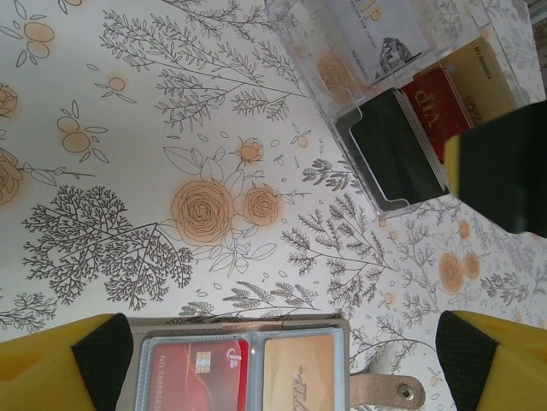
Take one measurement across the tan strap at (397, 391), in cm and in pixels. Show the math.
Actual size ≈ 5.1 cm
Edges: (351, 389), (425, 393)
Apparent size = √((425 - 351)² + (393 - 389)²) = 74 px
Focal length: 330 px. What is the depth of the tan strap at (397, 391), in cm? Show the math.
Distance = focal length · actual size / apparent size = 330 · 5.1 / 74 = 22.7 cm
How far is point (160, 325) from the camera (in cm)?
17.9
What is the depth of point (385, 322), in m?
0.272
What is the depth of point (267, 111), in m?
0.245
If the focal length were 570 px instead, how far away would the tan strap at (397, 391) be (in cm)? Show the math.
Distance = focal length · actual size / apparent size = 570 · 5.1 / 74 = 39.3 cm
